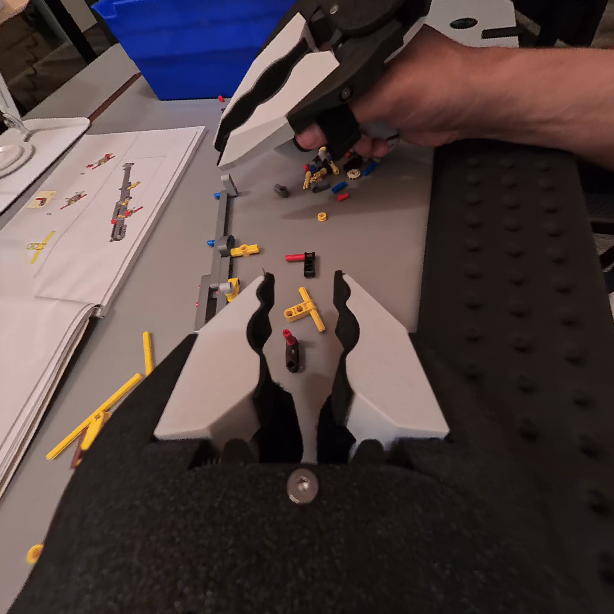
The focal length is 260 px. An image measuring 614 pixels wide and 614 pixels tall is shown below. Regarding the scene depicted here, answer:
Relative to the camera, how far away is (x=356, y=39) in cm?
14.4

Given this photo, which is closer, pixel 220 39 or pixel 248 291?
pixel 248 291

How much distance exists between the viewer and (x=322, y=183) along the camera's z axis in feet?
0.807

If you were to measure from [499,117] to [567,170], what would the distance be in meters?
0.064

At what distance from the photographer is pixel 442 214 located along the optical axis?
0.636ft

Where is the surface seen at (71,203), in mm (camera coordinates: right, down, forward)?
(-273, -120, 298)

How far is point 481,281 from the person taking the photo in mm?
159

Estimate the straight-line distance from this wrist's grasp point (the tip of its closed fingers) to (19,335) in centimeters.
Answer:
24.0

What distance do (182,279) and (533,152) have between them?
1.008 ft

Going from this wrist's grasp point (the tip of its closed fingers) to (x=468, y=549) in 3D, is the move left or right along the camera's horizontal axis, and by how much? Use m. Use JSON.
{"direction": "right", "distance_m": 0.026}

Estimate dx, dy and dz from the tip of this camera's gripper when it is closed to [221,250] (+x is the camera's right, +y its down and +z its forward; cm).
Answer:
(-7.2, -3.3, 6.3)

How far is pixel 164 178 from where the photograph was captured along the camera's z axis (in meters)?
0.292

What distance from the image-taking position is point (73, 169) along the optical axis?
332 millimetres

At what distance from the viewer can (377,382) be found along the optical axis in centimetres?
7.6

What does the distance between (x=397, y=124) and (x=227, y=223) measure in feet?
0.539

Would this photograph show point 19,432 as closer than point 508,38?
Yes

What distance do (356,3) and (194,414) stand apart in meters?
0.218

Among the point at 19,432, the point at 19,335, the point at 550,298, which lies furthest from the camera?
the point at 19,335

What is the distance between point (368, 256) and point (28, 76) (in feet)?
13.143

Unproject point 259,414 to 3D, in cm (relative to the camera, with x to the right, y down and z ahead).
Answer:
(-1.3, 2.9, 7.0)

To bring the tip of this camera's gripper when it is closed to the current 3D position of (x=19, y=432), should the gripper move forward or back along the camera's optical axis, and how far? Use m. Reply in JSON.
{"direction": "forward", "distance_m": 0.019}

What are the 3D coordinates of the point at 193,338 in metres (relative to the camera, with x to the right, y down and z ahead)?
(-0.040, 0.011, 0.092)

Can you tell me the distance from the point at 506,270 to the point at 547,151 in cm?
12.9

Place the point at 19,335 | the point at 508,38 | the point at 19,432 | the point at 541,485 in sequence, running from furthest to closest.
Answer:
the point at 508,38, the point at 19,335, the point at 19,432, the point at 541,485

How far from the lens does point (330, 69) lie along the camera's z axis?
0.488 feet

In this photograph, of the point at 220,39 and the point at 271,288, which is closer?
the point at 271,288

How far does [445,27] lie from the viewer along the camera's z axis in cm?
36.3
